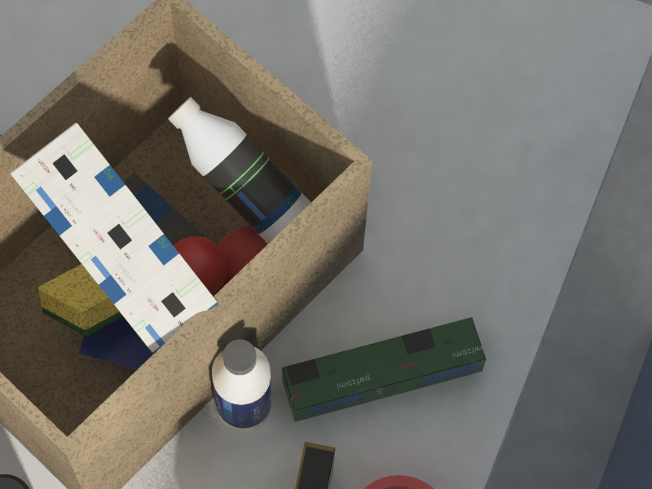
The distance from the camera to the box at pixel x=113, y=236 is 5ft.
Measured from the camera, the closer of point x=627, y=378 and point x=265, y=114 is point x=265, y=114.
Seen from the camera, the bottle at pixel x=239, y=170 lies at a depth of 5ft.
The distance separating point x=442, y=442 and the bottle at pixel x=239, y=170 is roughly 1ft.
